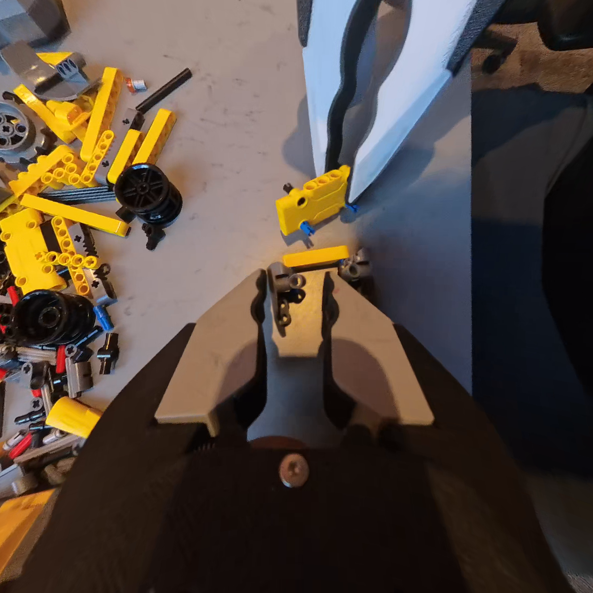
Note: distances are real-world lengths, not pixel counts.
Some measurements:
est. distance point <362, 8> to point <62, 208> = 19.4 cm
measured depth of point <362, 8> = 10.4 cm
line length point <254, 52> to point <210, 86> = 4.2 cm
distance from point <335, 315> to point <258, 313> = 3.3 cm
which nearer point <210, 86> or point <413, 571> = Point <413, 571>
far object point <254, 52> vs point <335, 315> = Point <254, 52>
